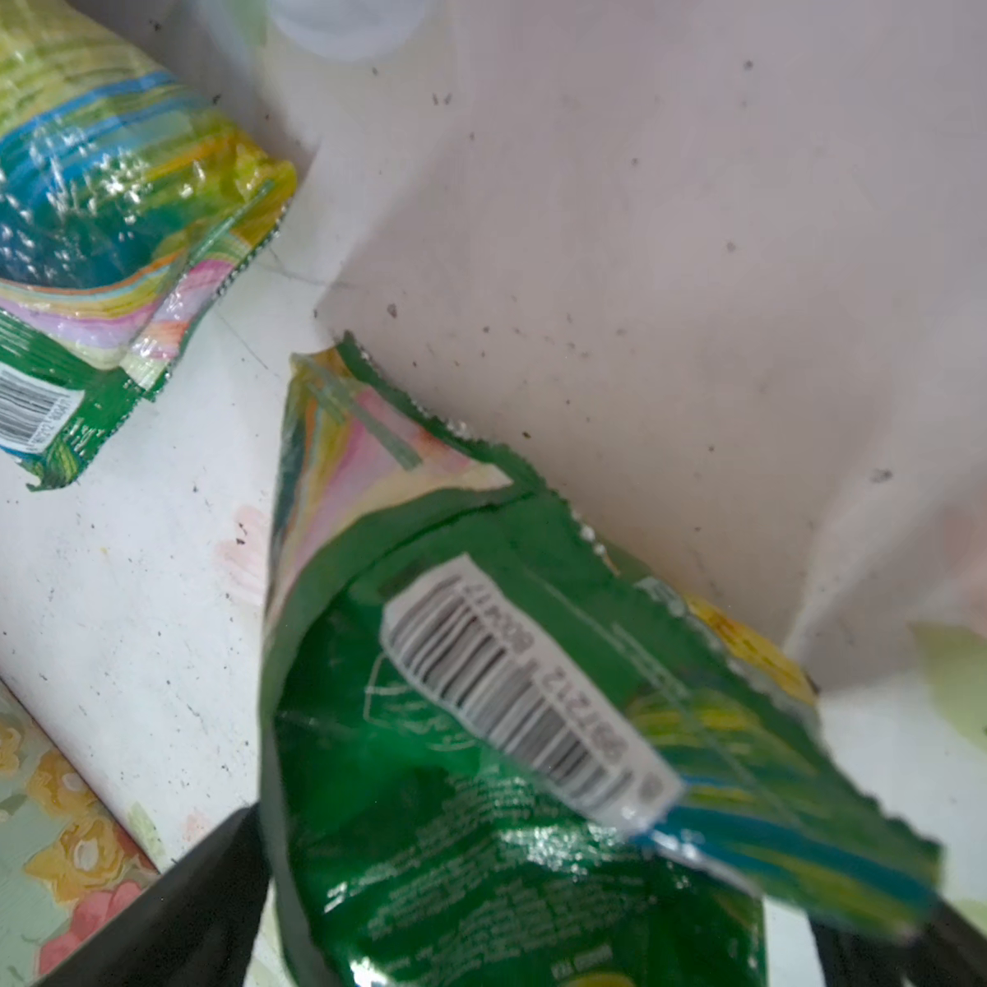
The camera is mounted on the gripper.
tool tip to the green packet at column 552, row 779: 4.2 centimetres
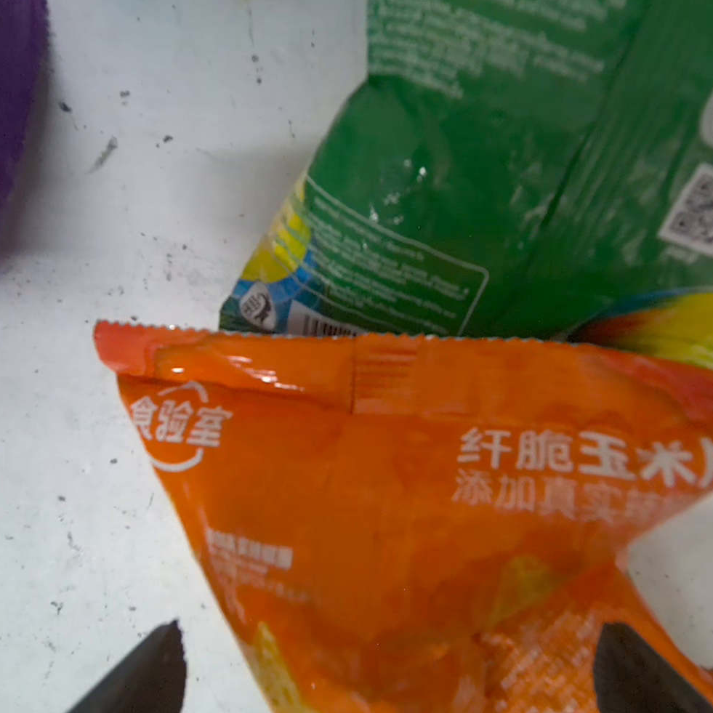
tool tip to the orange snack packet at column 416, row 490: 3.5 centimetres
